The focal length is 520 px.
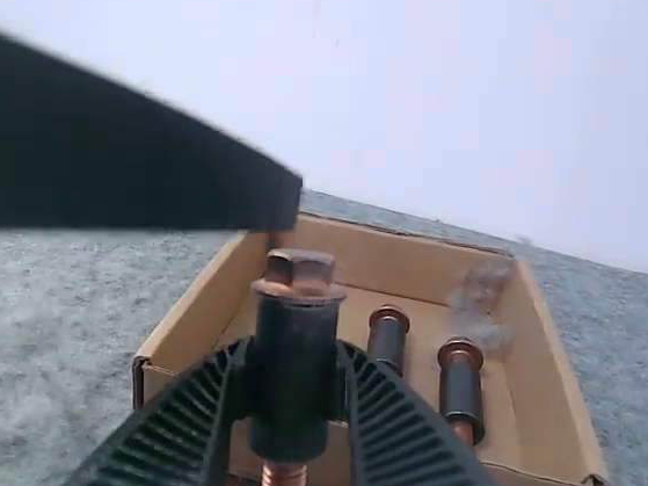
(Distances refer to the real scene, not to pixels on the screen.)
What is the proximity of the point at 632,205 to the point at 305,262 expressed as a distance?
368 millimetres

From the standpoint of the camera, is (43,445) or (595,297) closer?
(43,445)

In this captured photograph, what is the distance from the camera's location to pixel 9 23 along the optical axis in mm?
546

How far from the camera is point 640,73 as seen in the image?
0.36 meters

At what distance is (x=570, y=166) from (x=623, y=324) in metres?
0.13

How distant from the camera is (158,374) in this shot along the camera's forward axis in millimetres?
175

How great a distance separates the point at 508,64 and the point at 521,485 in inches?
12.46

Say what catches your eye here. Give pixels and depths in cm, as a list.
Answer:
- bare white wall (464,79): 40.4 cm

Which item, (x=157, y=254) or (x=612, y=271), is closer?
(x=157, y=254)

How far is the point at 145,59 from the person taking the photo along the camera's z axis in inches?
19.73

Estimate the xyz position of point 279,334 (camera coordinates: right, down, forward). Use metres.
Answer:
(-0.009, 0.019, 0.109)

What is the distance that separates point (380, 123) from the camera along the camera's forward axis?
0.44 meters

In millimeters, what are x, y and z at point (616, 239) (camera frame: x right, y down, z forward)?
(225, -3, 405)

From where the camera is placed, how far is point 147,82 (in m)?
0.51

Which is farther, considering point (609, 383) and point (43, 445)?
point (609, 383)

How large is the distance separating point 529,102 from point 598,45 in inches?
2.23

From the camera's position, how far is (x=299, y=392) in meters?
0.11

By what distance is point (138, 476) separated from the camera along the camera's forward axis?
7.9 centimetres
